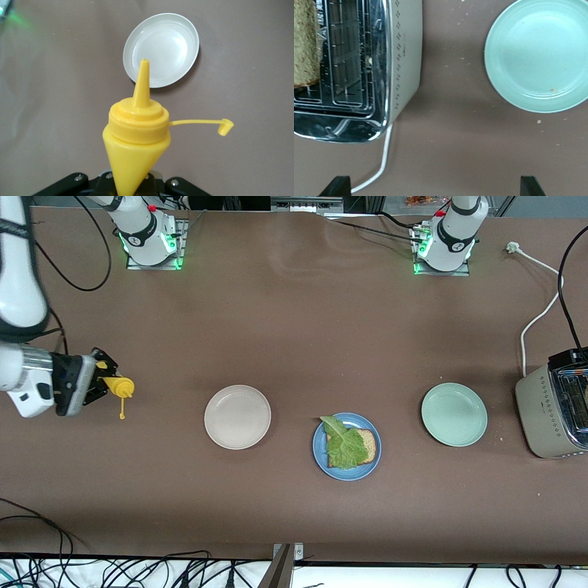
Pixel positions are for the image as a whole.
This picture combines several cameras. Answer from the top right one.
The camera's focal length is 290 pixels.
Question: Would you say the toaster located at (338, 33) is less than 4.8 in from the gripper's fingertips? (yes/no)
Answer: no

